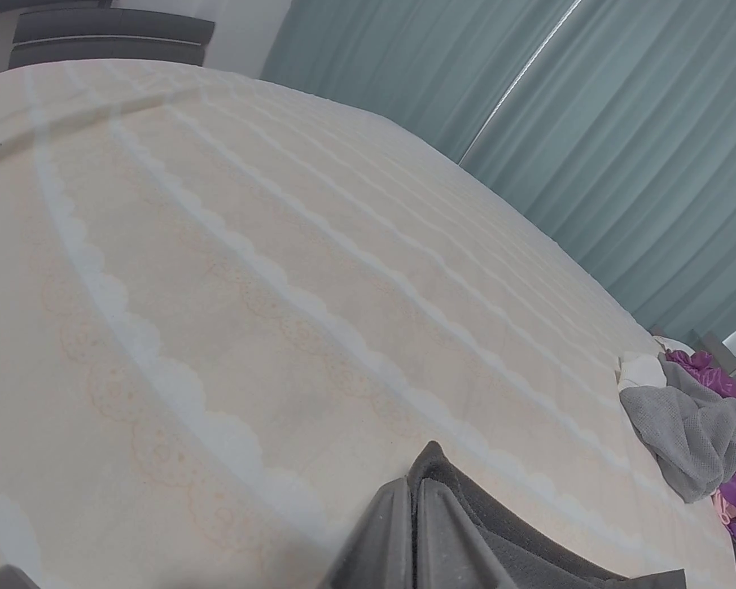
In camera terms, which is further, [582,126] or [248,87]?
[582,126]

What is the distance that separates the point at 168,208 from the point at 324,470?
17.4 cm

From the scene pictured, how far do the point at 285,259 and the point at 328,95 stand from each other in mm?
1905

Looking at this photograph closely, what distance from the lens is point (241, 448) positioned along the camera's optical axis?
0.296 feet

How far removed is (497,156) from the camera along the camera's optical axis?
50.08 inches

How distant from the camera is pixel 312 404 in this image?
0.377 feet

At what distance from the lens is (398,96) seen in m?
1.431

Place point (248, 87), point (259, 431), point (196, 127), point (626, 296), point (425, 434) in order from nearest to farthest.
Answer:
point (259, 431)
point (425, 434)
point (196, 127)
point (248, 87)
point (626, 296)

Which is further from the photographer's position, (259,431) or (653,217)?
(653,217)

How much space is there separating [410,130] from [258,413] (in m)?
1.653

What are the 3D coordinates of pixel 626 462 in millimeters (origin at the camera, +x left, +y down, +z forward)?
(-227, 144, 169)

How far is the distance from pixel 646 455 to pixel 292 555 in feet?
1.143

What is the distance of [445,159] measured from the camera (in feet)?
3.463

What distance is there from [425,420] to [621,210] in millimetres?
1503

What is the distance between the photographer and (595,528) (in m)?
0.108

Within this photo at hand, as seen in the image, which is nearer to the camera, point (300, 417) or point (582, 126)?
point (300, 417)

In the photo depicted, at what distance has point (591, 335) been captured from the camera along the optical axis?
1.189 ft

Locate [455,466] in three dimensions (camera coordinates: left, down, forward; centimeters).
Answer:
(-3.9, 7.9, 11.6)

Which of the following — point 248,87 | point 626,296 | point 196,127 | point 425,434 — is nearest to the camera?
point 425,434

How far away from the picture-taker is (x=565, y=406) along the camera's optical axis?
0.190 m

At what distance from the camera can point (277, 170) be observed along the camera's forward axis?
10.57 inches

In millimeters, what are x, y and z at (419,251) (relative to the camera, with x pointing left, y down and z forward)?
(-47, -40, 270)

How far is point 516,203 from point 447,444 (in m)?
1.447
